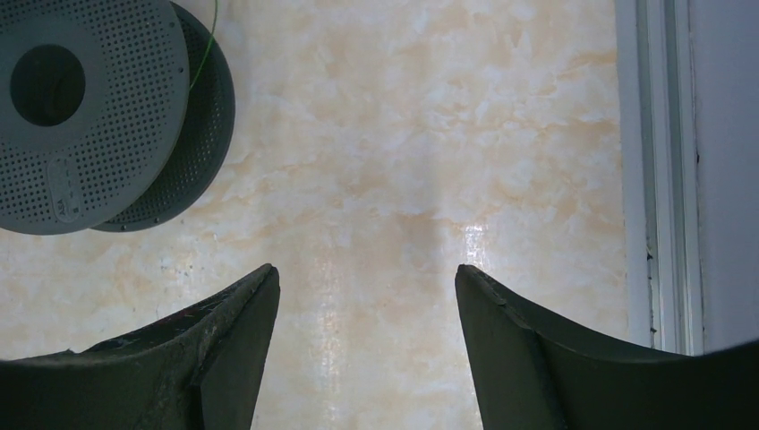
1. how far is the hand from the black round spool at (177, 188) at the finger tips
around 9.1 inches
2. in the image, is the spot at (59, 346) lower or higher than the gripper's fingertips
lower
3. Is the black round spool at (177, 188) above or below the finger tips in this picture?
above
